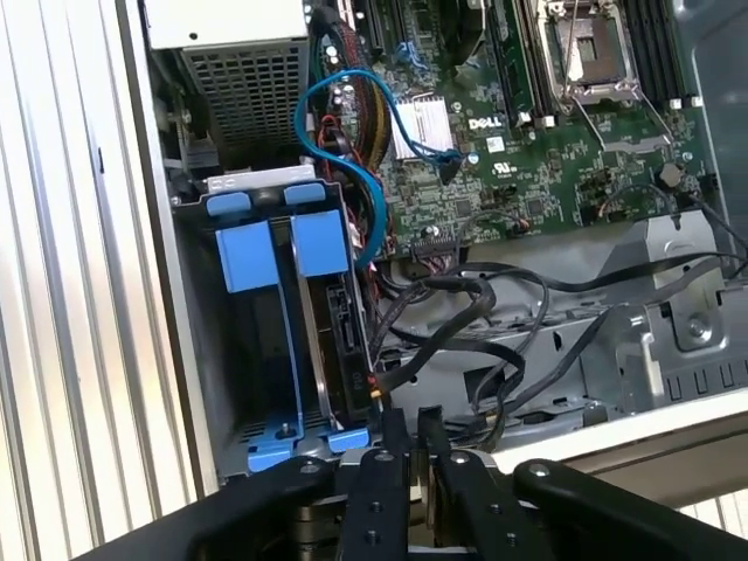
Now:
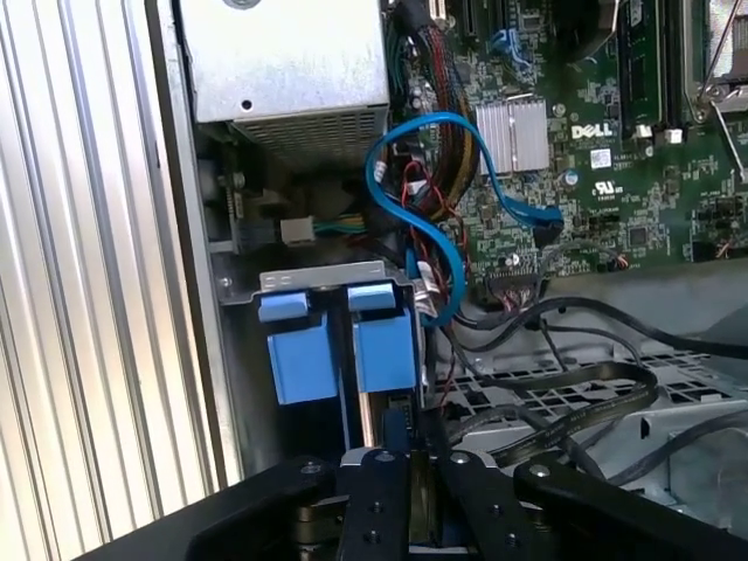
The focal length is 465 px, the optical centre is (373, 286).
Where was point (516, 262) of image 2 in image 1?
[436, 233]
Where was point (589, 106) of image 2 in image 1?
[480, 104]
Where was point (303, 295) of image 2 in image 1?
[246, 194]
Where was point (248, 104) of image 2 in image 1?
[194, 36]
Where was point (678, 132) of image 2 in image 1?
[551, 118]
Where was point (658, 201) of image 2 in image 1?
[547, 177]
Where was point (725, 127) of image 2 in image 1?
[587, 116]
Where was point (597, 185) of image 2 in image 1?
[496, 165]
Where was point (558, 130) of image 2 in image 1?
[457, 122]
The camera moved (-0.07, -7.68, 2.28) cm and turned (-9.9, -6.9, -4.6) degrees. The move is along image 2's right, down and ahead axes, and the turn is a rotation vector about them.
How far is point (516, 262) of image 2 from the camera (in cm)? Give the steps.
In image 1: (436, 233)
Lens distortion: small
Without the rotation = (436, 233) rotated by (9.9, 6.9, 4.6) degrees = (505, 155)
Parallax in y = 155 - 262 = -107 px
Pixels from centre = 155 - 286 = -131 px
Depth = (focal length * move down - pixels from centre * move ahead) / parallax = (465 * (-7.68) - (-131) * 2.28) / (-107) = (-3571.2 - (-298.68)) / (-107) = -3272.52 / (-107) = 30.6 cm
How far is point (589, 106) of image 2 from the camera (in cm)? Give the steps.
In image 1: (480, 104)
Lens distortion: small
Without the rotation = (480, 104) rotated by (9.9, 6.9, 4.6) degrees = (574, 7)
Parallax in y = 7 - 106 = -99 px
Pixels from centre = 7 - 286 = -279 px
Depth = (focal length * move down - pixels from centre * move ahead) / parallax = (465 * (-7.68) - (-279) * 2.28) / (-99) = (-3571.2 - (-636.12)) / (-99) = -2935.08 / (-99) = 29.6 cm
